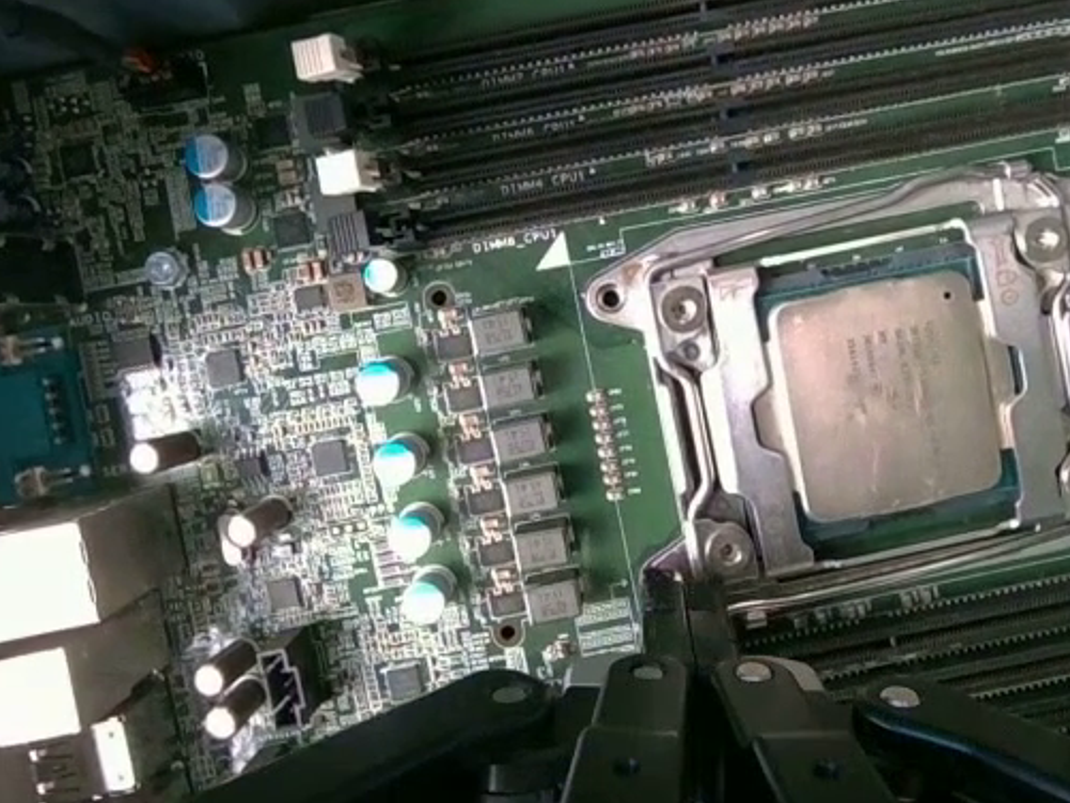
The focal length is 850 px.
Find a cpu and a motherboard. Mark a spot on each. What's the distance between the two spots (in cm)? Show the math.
Cpu: pixel (887, 387), depth: about 15.9 cm
Motherboard: pixel (280, 142), depth: about 16.3 cm
Gap across the image: about 12.5 cm
Depth gap = 16.3 - 15.9 = 0.4 cm
Total distance = sqrt(gap across the image^2 + depth gap^2) = sqrt(12.5^2 + 0.4^2) = 12.5 cm
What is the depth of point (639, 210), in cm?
16.5
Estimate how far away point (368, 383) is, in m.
0.156
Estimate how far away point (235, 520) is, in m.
0.154
